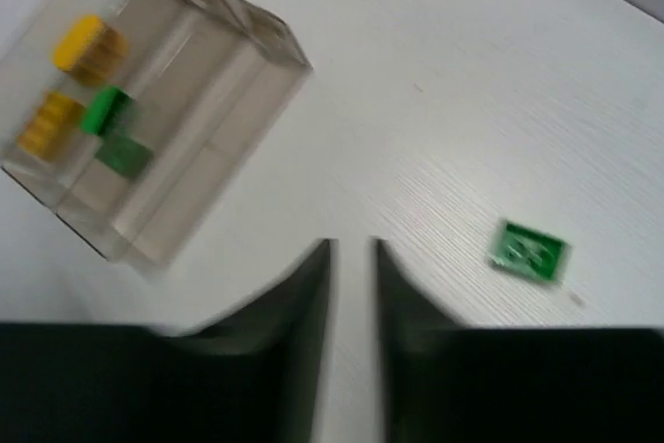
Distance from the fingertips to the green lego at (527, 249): 21.3 centimetres.
